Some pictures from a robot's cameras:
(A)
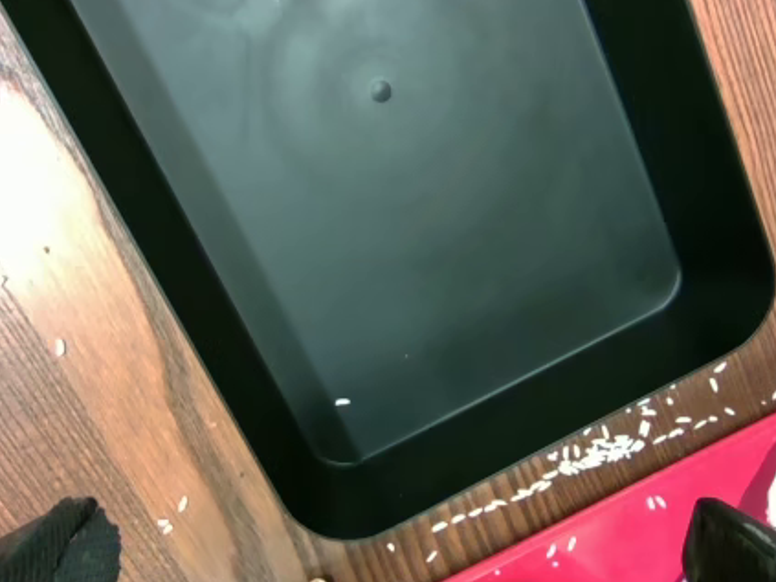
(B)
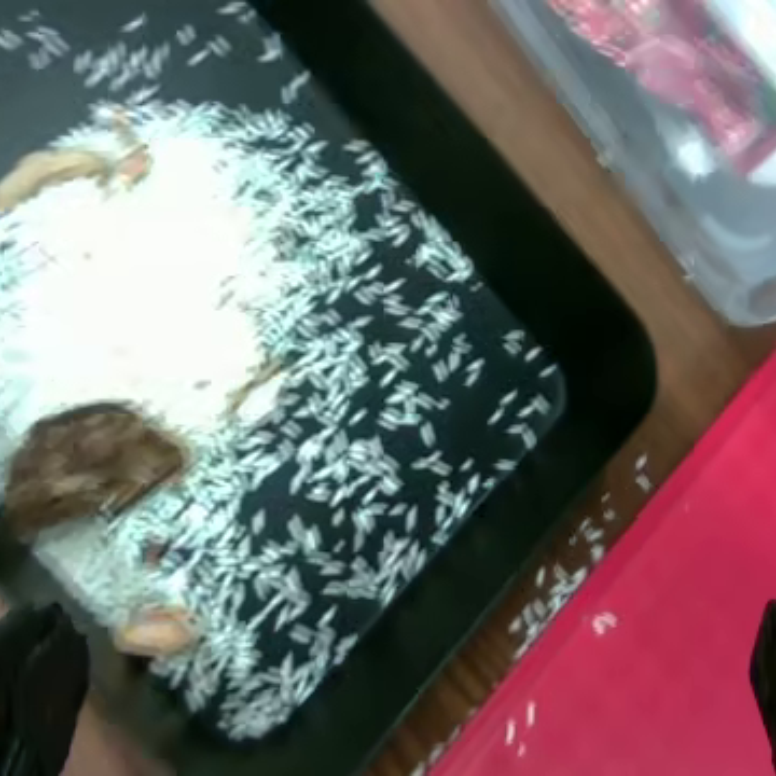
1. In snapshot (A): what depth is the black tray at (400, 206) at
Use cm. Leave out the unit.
22.3
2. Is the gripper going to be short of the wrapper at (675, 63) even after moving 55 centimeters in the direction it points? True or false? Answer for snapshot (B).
False.
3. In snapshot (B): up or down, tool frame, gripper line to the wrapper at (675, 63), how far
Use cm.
up by 6.7
